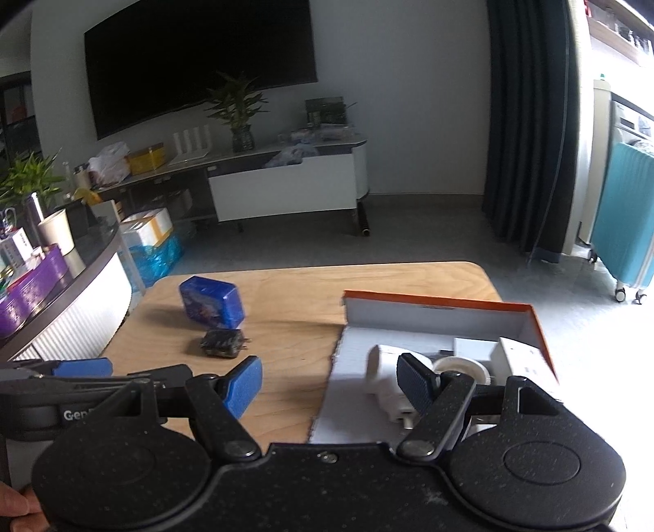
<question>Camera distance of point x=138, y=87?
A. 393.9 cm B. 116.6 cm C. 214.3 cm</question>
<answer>B</answer>
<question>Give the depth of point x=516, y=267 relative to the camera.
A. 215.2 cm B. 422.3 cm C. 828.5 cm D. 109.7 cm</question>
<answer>D</answer>
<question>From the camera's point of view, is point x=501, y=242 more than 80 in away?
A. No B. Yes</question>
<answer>A</answer>
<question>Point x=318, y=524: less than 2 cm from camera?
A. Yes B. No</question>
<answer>B</answer>
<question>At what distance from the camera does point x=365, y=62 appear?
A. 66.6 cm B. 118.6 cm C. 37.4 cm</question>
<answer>B</answer>
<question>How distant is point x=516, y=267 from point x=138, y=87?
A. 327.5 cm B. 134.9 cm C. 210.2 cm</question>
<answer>C</answer>
